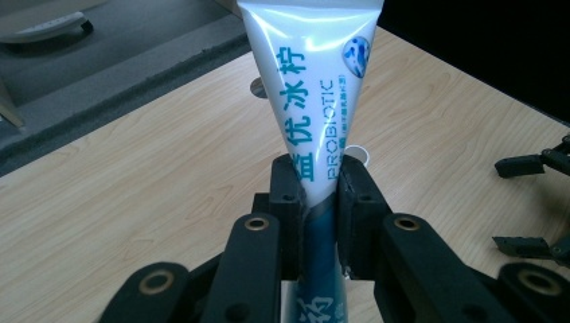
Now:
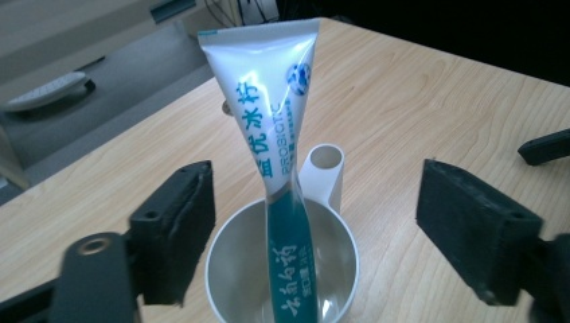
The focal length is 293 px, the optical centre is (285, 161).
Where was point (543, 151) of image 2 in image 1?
[513, 168]
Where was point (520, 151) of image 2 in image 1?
[496, 165]
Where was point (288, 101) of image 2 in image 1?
moved
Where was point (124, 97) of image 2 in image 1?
[124, 45]
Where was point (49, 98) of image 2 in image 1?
[43, 35]
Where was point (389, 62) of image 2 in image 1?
[402, 67]
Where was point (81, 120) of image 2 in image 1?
[77, 63]
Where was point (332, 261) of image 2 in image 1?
hidden
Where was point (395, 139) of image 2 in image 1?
[399, 140]
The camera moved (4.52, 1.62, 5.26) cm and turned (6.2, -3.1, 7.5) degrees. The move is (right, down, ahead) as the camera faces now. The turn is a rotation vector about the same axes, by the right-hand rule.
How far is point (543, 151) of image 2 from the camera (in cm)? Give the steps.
Same point in image 1: (513, 168)
Lens distortion: small
With the camera's turn undone = (513, 168) rotated by (-6.2, 3.1, -7.5) degrees = (541, 168)
Disparity in y = 168 - 151 = 17 px
Pixels from centre = 168 - 161 = 7 px
Depth = (focal length × move down - pixels from centre × move ahead) / disparity = (293 × 1.62 - 7 × 5.26) / 17 = (474.66 - 36.82) / 17 = 437.84 / 17 = 25.8 cm
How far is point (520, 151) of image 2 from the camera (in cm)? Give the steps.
Same point in image 1: (496, 165)
Lens distortion: small
With the camera's turn undone = (496, 165) rotated by (-6.2, 3.1, -7.5) degrees = (522, 168)
Disparity in y = 168 - 151 = 17 px
Pixels from centre = 168 - 161 = 7 px
Depth = (focal length × move down - pixels from centre × move ahead) / disparity = (293 × 1.62 - 7 × 5.26) / 17 = (474.66 - 36.82) / 17 = 437.84 / 17 = 25.8 cm
